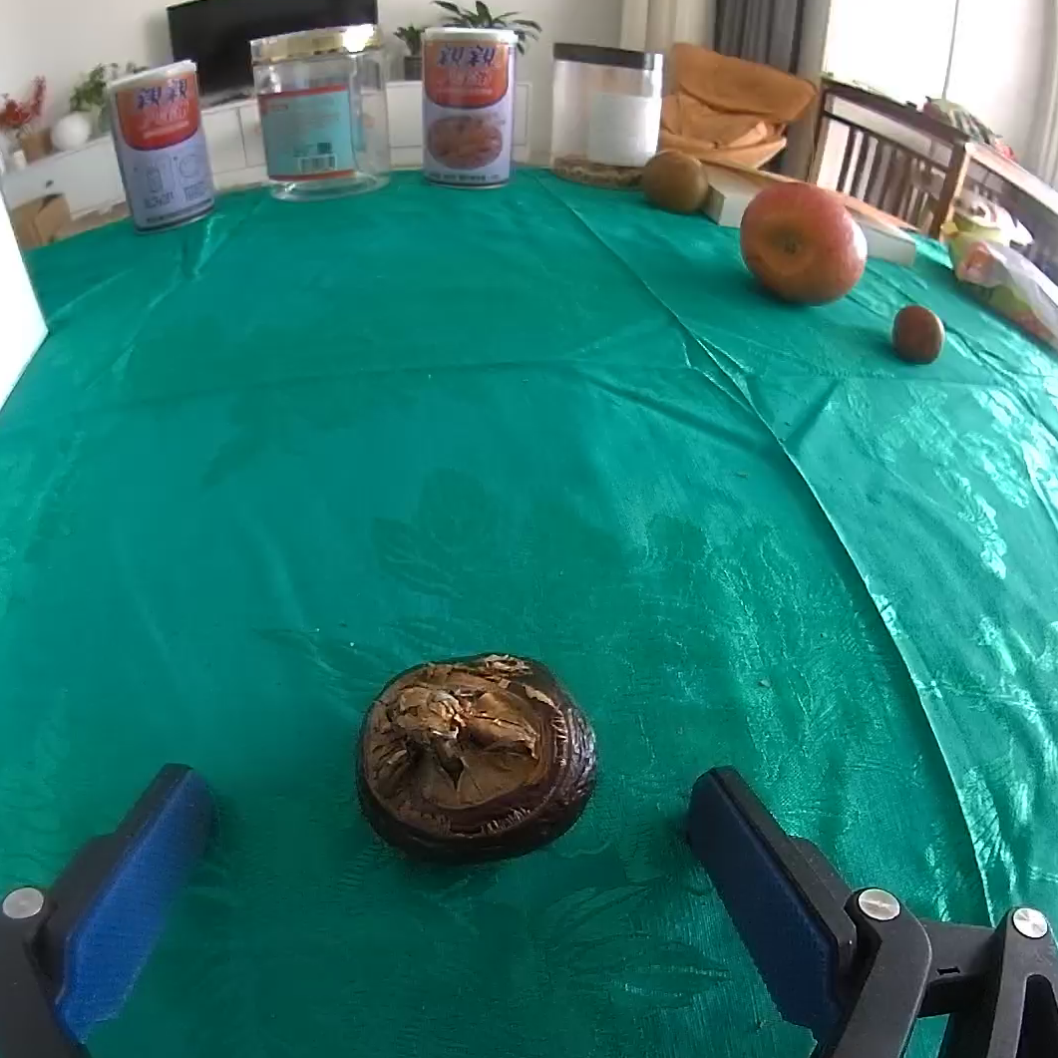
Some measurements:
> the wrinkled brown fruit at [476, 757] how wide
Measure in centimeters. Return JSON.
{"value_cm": 4.0}
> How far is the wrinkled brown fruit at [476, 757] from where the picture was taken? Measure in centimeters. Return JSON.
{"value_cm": 9.3}
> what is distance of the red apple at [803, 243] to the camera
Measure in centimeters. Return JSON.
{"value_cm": 22.0}
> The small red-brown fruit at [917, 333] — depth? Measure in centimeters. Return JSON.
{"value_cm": 21.7}
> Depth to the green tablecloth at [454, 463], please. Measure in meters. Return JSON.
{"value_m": 0.172}
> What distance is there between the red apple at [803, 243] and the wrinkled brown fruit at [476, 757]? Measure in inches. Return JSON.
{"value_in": 11.2}
